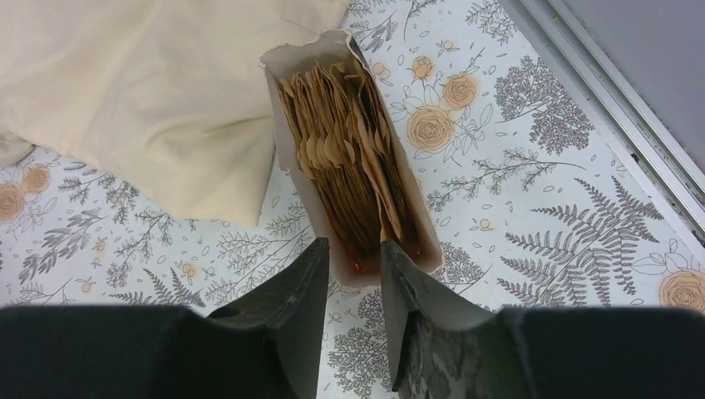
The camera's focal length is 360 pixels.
- How much further along its pointing direction must the tool tip go to reach the level of the open box at (287, 158) (centimetres)? Use a full sentence.
- The gripper's remaining advance to be level with the open box at (287, 158) is 5.8 centimeters.
- With a tolerance of 1.7 centimeters, is the gripper pointed at the open box at (287, 158)? Return a boolean.
- False
